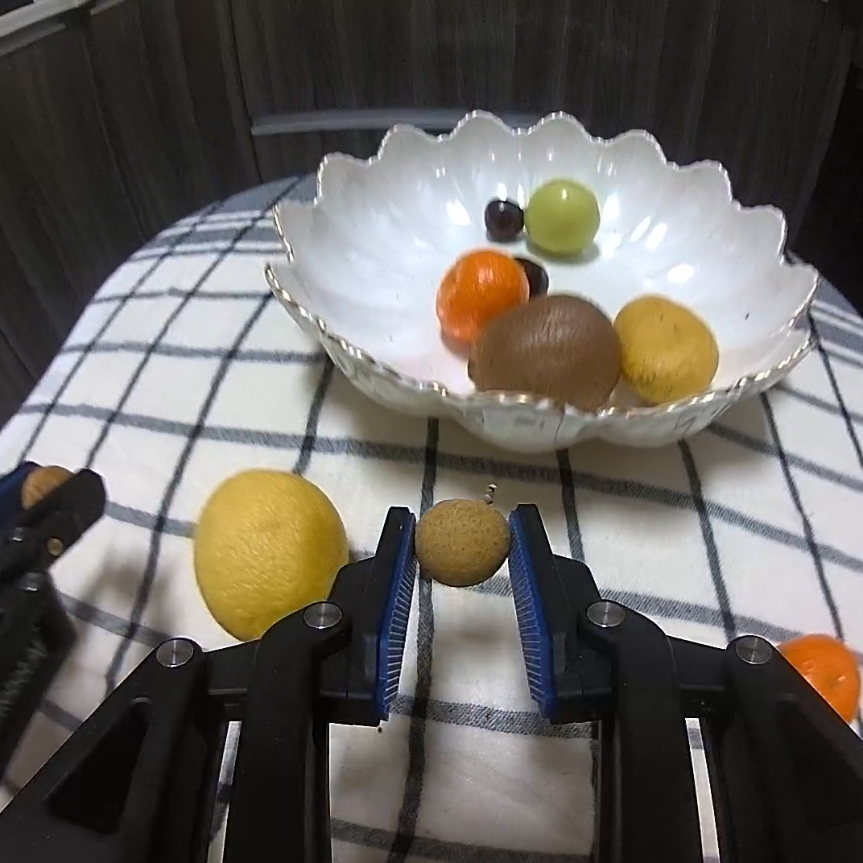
### To grasp the green fruit near (563,216), what opening width is needed? A rough figure will do.
45 mm.

### Order the yellow fruit near (267,535) and the small orange near (482,285) by distance to the camera: which is closest?
The yellow fruit.

### From the camera, how far is the green fruit near (563,216)? A rough figure will do.
284 mm.

### need distance the yellow fruit near (267,535) to the small orange near (482,285)
A rough figure will do.
146 mm.

